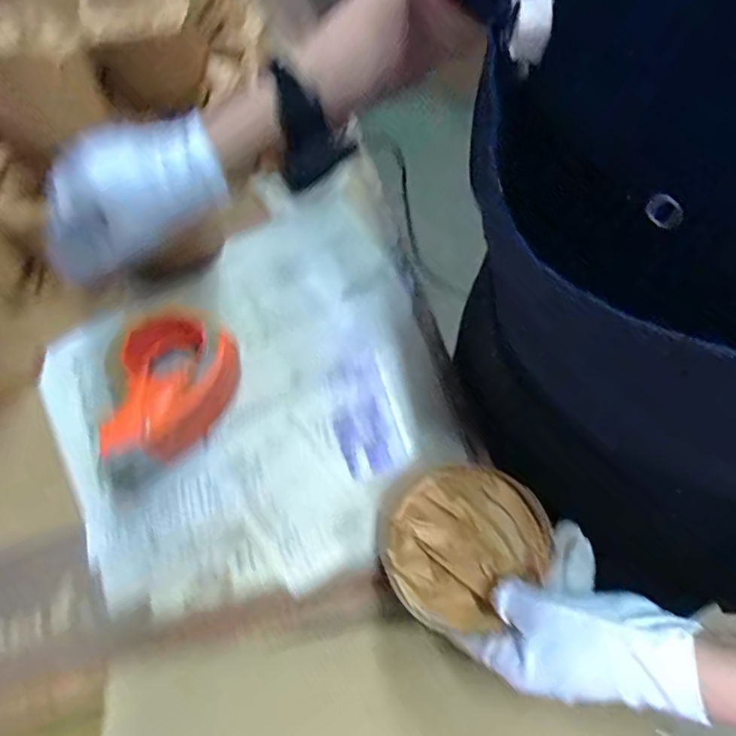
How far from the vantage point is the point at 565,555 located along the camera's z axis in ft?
1.223

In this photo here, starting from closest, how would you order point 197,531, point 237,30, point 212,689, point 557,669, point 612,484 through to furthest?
point 557,669
point 212,689
point 197,531
point 612,484
point 237,30

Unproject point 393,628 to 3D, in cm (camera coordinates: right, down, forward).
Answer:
(2.1, 21.0, 45.0)

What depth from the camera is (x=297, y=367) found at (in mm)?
562

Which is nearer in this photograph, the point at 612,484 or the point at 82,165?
the point at 82,165

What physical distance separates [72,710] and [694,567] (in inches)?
22.23

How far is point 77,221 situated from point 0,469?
280 millimetres

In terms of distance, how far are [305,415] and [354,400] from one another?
0.050 m

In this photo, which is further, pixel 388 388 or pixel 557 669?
pixel 388 388

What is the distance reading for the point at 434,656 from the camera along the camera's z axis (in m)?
0.441

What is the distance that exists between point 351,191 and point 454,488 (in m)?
0.421

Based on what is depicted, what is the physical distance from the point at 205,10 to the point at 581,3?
569 mm

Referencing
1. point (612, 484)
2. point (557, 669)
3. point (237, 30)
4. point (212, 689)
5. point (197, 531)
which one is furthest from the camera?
point (237, 30)

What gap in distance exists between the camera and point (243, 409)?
0.544 m

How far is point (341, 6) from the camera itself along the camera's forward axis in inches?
16.32

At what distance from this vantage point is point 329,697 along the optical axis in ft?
1.403

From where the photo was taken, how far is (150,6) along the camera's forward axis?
527mm

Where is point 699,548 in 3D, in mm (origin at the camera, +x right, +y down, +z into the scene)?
(320, 174, 539)

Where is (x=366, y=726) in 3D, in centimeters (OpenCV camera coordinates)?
(-0.1, 27.0, 42.0)

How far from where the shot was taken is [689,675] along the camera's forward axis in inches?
10.92

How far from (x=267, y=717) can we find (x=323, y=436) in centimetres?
22.9

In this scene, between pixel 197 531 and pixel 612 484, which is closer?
pixel 197 531

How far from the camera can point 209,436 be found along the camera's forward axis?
1.749 feet
